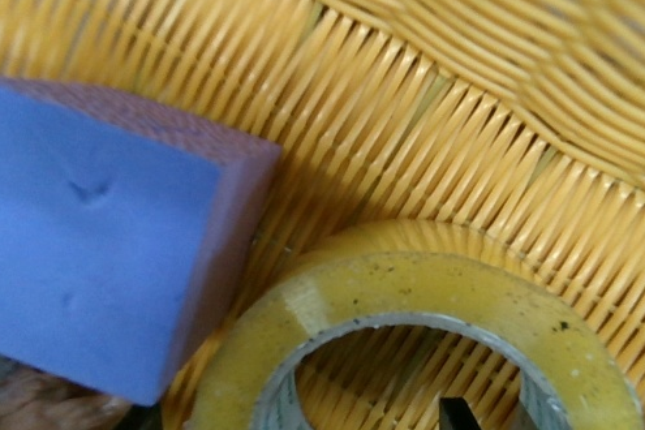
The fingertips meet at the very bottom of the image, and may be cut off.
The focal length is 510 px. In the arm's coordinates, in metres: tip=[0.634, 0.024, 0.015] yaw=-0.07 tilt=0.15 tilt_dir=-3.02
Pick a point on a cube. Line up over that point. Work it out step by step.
Cube: pixel (86, 250)
Spot straight below the gripper: (302, 409)
Error right in the picture ≈ -0.036 m
Error up in the picture ≈ 0.062 m
Picture right, in the arm's axes = (cos(yaw), sin(yaw)) = (cos(-0.07), sin(-0.07)) = (0.998, -0.070)
Picture up, in the arm's axes = (-sin(yaw), cos(yaw)) = (0.070, 0.998)
Move = error right * picture right + error up * picture up = -0.036 * (0.998, -0.070) + 0.062 * (0.070, 0.998) = (-0.032, 0.064) m
New position = tip + move = (0.634, 0.024) + (-0.032, 0.064) = (0.602, 0.088) m
Distance to move = sqrt((-0.032)^2 + 0.064^2) = 0.072 m
Already lined up (within 0.02 m)? 0.072 >= 0.02, so no
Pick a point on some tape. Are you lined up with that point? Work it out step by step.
Tape: pixel (437, 283)
Spot straight below the gripper: (302, 409)
Error right in the picture ≈ 0.040 m
Error up in the picture ≈ 0.054 m
Picture right, in the arm's axes = (cos(yaw), sin(yaw)) = (cos(-0.07), sin(-0.07)) = (0.998, -0.070)
Picture up, in the arm's axes = (-sin(yaw), cos(yaw)) = (0.070, 0.998)
Move = error right * picture right + error up * picture up = 0.040 * (0.998, -0.070) + 0.054 * (0.070, 0.998) = (0.044, 0.051) m
New position = tip + move = (0.634, 0.024) + (0.044, 0.051) = (0.678, 0.075) m
Distance to move = sqrt(0.044^2 + 0.051^2) = 0.067 m
Lined up (within 0.02 m)? 0.067 >= 0.02, so no
